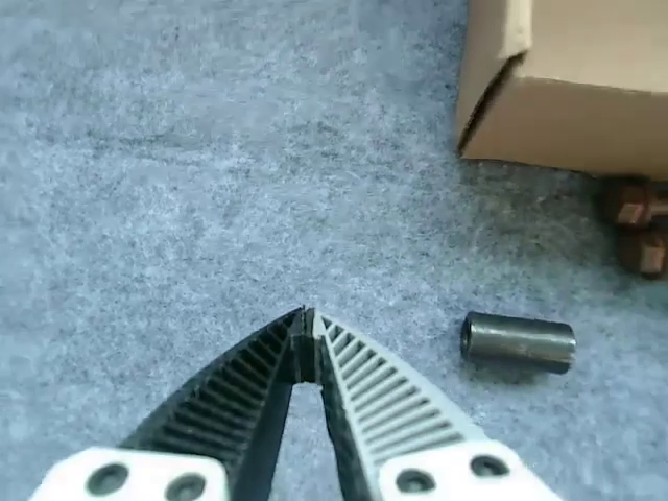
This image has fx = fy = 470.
(1) Tell me how far into the scene the spot at 389,374 sits, measured from the camera.
Solution: about 100 mm
(2) camera distance: the loose sleeve at pixel 518,341 less than the spot at 272,427?
Solution: no
(3) Camera-to-spot at 343,401 range?
Solution: about 94 mm
